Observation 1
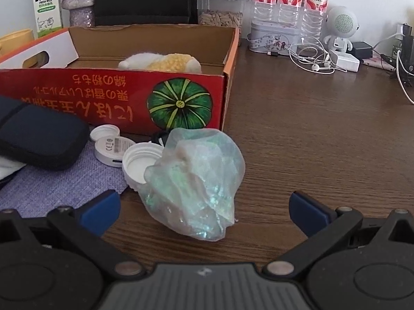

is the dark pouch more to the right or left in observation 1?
left
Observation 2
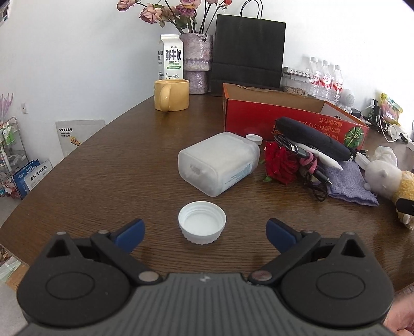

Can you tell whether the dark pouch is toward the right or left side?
right
